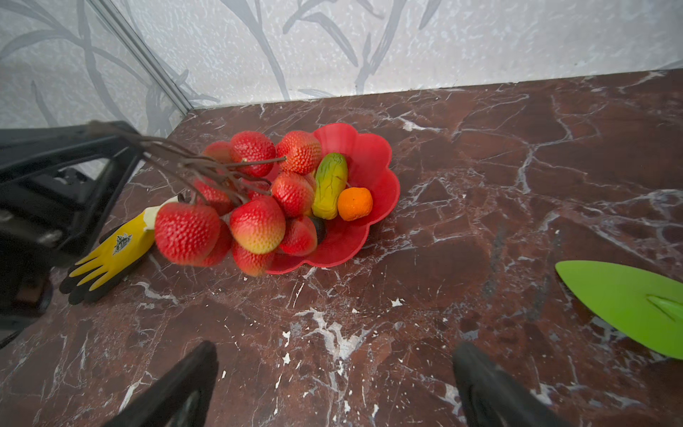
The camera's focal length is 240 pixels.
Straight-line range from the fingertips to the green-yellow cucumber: 0.27 metres.
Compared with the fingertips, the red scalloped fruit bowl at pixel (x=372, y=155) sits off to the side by 0.07 metres right.
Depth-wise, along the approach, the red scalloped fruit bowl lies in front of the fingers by 0.30 metres.
